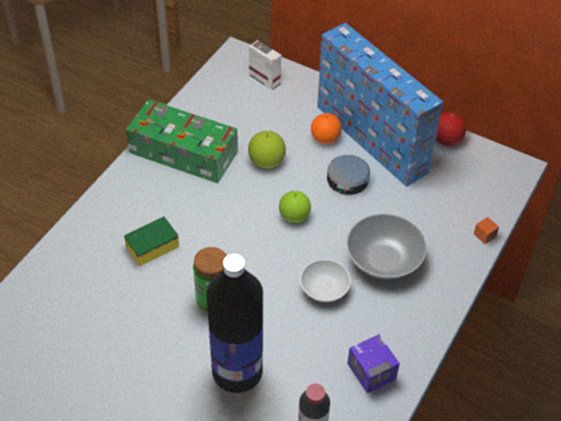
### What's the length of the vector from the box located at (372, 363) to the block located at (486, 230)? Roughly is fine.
0.4 m

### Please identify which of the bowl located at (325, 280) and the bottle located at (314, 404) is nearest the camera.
the bottle

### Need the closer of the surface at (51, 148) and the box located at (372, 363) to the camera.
the box located at (372, 363)

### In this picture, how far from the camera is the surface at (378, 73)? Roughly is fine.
1.9 m

